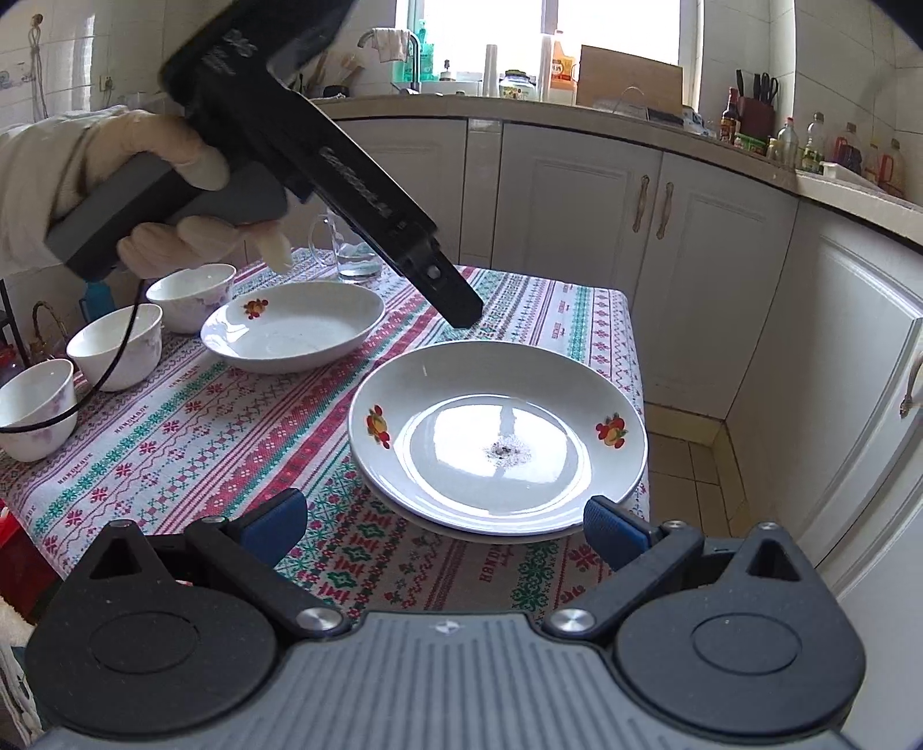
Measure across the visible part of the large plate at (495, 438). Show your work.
Actual size ≈ 17.3 cm
Edge pixels: (348, 424), (647, 454)
Size in the image = √((647 − 348)² + (454 − 424)²) = 301 px
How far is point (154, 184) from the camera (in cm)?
13.6
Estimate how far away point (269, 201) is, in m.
0.166
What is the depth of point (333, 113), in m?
0.920
